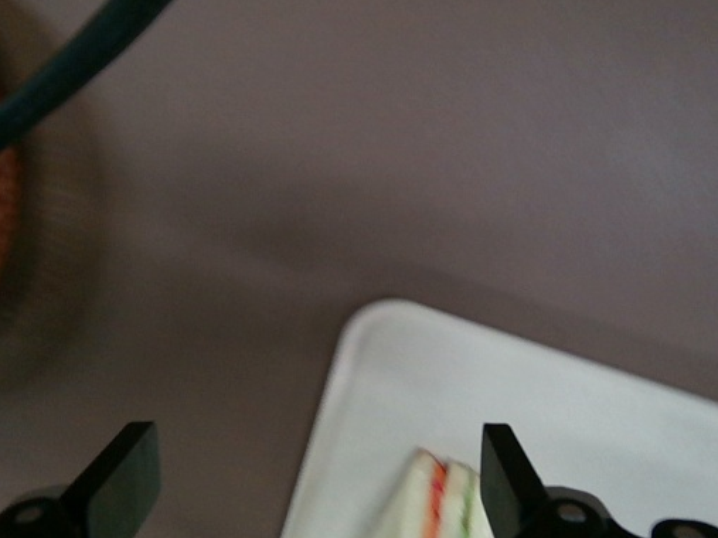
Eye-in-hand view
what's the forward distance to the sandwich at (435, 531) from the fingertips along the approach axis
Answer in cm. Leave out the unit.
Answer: 13.4
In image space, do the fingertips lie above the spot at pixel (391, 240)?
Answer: no
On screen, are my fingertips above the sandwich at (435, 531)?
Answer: yes
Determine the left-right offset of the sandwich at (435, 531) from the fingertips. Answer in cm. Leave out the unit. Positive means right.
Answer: 5.4
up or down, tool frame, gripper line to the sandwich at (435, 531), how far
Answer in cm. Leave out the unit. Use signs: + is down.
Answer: 13.3
